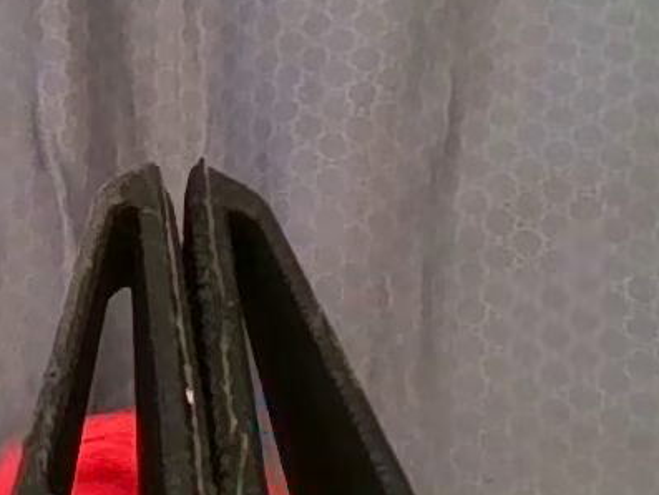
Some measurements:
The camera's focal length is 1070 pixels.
Quick sanity check: the spot at pixel x=500, y=170 more than 0.16 meters out from the camera? (yes/no) Answer: yes
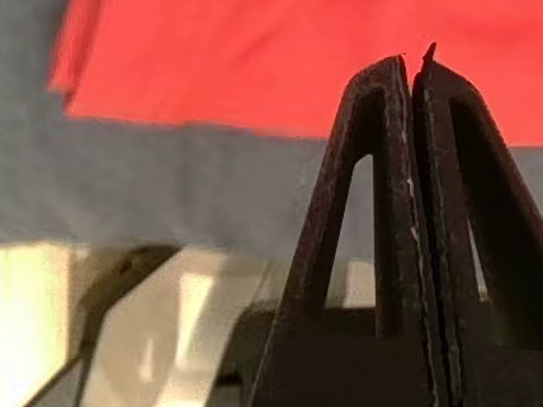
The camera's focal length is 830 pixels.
Quick sanity check: the spot at pixel x=118, y=122 more than 0.1 meters out from the camera? (yes/no) Answer: yes
